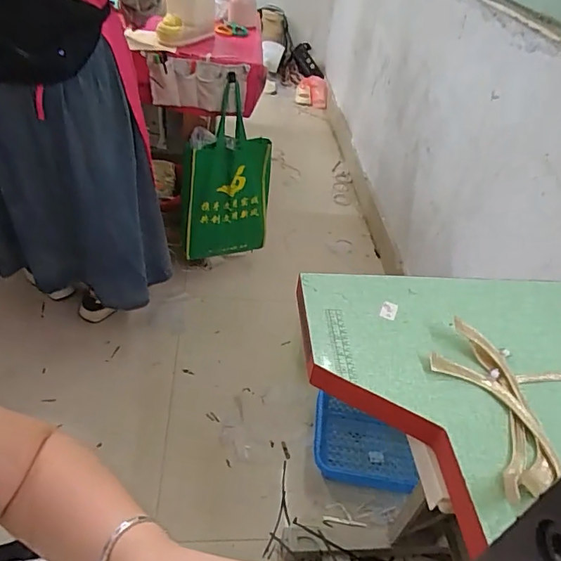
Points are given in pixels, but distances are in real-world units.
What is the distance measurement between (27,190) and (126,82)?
35.3 centimetres

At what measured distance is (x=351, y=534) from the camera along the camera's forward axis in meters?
1.099

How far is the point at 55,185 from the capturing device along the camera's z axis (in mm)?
1066

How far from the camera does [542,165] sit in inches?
40.25

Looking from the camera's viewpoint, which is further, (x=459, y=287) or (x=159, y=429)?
(x=159, y=429)

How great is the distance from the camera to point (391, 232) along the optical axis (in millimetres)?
1890

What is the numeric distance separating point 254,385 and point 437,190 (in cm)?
89.8

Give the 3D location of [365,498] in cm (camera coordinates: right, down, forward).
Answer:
(21.5, 55.0, 116.5)

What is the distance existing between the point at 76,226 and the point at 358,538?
100.7 cm

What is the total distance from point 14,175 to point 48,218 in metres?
0.119

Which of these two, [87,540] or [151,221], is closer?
[87,540]

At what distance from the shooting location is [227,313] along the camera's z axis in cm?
160.5

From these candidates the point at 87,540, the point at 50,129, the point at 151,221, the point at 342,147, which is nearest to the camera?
the point at 87,540

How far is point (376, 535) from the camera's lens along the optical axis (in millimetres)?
1090

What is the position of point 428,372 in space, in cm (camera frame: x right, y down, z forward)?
(17.6, 11.0, 54.9)

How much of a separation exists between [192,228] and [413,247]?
0.795 m

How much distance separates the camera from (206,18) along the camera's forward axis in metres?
1.388

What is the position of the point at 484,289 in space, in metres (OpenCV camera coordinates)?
(0.288, 0.013, 0.652)

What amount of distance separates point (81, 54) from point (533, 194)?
1003 mm

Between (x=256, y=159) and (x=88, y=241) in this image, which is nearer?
(x=88, y=241)

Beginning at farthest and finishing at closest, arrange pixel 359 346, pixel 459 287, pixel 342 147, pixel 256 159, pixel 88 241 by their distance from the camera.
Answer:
1. pixel 342 147
2. pixel 256 159
3. pixel 88 241
4. pixel 459 287
5. pixel 359 346

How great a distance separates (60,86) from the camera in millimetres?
931

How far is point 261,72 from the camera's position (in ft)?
4.345
